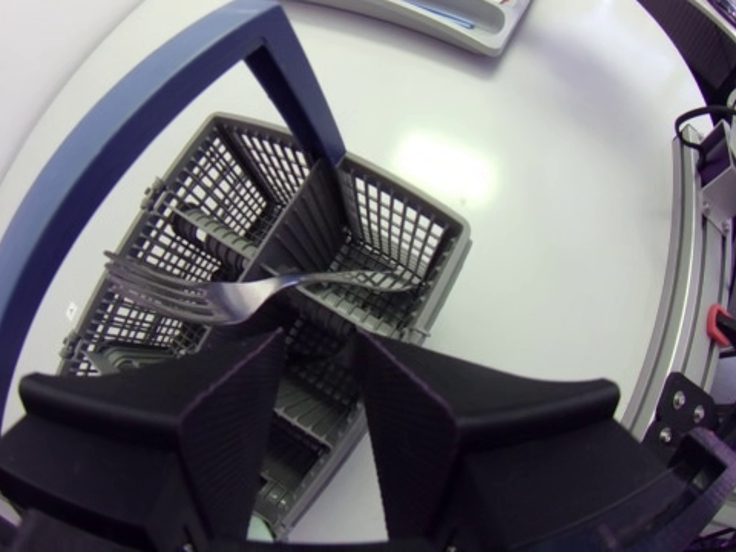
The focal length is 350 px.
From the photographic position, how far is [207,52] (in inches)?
2.28

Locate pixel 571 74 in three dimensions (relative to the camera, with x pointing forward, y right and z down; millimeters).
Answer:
(296, 241, -218)

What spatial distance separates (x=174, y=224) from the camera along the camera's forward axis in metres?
0.17

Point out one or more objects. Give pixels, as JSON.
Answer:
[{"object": "metal fork", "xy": [175, 284]}]

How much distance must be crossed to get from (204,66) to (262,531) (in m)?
0.17

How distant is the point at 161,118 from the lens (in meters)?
0.06

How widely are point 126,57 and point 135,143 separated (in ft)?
1.73

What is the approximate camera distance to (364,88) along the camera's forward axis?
11.83 inches

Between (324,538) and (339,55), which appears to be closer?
(324,538)

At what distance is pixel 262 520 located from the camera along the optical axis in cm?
12.3

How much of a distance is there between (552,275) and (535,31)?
30.6 cm

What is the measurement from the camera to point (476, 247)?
0.26 meters

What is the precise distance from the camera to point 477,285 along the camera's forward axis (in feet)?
0.83

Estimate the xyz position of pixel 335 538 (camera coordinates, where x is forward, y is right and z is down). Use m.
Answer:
(0.214, -0.017, 0.206)

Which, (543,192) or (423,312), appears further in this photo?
(543,192)

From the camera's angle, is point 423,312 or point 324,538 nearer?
point 423,312

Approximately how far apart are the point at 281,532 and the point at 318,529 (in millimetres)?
134

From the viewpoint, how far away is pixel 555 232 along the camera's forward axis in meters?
0.26
